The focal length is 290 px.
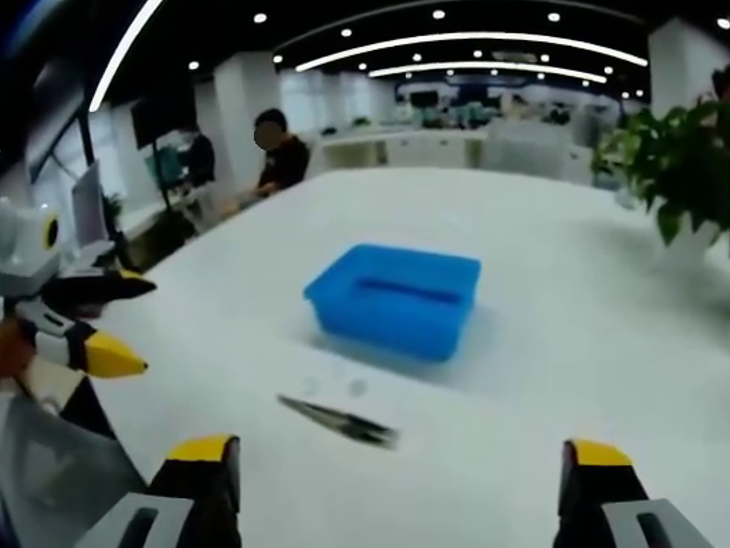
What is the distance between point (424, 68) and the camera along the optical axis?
4189 mm

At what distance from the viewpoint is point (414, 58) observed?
413.8cm

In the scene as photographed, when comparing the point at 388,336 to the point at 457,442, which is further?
the point at 388,336

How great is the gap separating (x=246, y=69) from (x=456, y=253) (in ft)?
12.275

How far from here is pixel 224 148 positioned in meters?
3.406

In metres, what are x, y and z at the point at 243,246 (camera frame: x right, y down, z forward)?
(-0.283, -0.067, 0.638)

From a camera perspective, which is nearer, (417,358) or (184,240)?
(417,358)

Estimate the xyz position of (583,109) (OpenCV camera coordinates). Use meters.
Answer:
(3.358, -2.785, 3.165)

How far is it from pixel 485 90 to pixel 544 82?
103.0cm

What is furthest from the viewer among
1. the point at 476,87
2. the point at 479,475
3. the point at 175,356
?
the point at 476,87

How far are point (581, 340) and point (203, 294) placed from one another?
57.9 cm

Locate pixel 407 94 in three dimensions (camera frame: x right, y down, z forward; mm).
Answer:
(678, -3302, 4584)

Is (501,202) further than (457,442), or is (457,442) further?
(501,202)

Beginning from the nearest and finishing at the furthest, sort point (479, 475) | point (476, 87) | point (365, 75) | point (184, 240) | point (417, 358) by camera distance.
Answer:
point (479, 475)
point (417, 358)
point (184, 240)
point (476, 87)
point (365, 75)

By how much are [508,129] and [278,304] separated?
1404mm

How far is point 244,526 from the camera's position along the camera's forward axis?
0.487 ft

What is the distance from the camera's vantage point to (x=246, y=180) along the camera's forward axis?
11.522 ft

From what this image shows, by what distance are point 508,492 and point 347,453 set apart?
0.131m

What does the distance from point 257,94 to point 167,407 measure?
3835mm

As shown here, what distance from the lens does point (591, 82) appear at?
9.186ft

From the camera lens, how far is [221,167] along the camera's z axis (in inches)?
140.51

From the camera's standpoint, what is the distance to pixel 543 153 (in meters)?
1.135

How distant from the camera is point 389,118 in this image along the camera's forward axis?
4.945 metres
